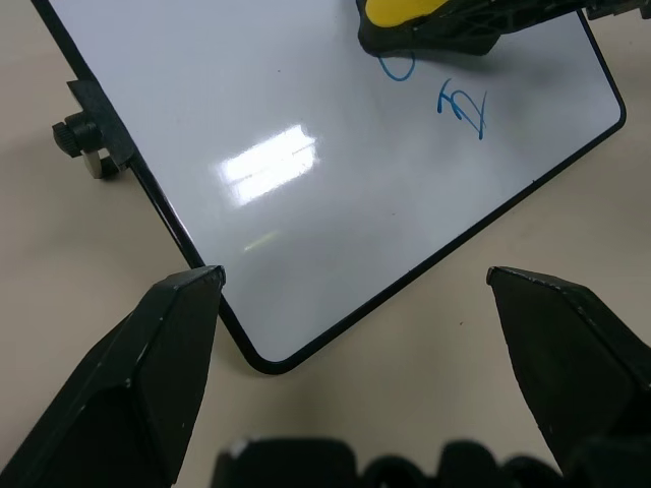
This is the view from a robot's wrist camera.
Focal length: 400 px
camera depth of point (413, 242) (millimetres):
187
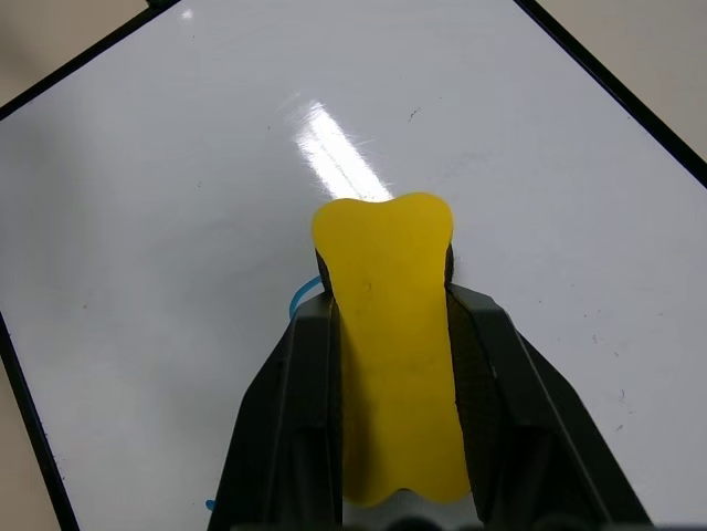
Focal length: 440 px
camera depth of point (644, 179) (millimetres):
127
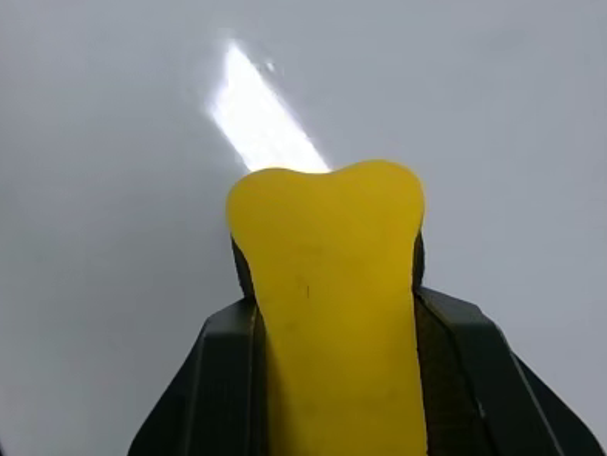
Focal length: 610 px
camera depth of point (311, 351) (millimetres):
90
